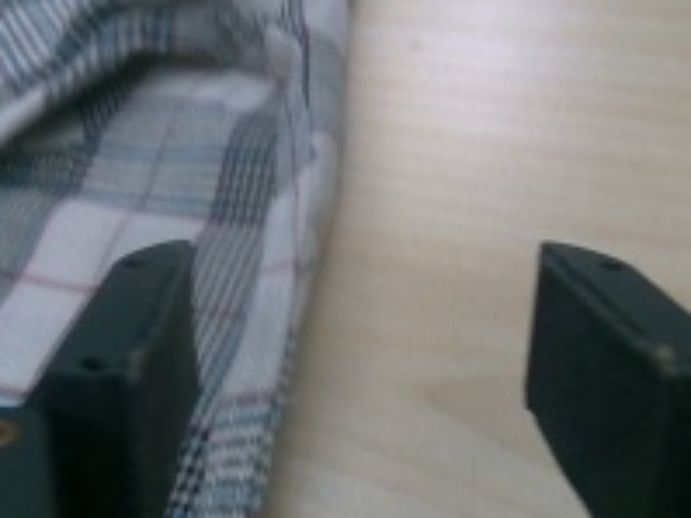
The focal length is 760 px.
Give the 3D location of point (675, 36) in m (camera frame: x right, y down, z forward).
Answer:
(0.097, -0.066, 0.228)

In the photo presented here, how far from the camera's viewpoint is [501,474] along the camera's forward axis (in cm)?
14.2

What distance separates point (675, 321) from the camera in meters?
0.082

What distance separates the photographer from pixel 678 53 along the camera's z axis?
0.222 m

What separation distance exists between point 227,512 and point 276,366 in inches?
1.06

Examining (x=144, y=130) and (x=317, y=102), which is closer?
(x=317, y=102)

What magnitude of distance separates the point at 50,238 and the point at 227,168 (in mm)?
47

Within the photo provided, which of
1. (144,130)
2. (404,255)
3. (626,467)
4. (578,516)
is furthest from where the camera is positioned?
(144,130)

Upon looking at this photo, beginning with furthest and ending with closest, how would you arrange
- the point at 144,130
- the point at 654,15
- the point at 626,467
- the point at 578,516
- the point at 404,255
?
the point at 654,15 → the point at 144,130 → the point at 404,255 → the point at 578,516 → the point at 626,467

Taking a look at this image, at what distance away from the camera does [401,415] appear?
15.0cm

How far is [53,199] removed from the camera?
0.189 metres

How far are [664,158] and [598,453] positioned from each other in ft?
0.427

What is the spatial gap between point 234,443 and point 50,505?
75mm

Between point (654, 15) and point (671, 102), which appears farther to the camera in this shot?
point (654, 15)

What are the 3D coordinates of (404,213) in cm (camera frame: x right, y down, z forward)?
(1.4, -1.1, 18.5)

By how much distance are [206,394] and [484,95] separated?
0.117 metres

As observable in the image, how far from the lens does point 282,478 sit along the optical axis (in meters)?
0.142

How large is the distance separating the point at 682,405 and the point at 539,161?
131 millimetres

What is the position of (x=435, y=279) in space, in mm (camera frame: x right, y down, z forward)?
(20, 5, 171)

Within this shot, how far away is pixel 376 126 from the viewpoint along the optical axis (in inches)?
8.12

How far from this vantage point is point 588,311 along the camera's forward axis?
0.087m

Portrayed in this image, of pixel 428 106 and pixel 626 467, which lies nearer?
pixel 626 467

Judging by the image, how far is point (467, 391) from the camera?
0.153m
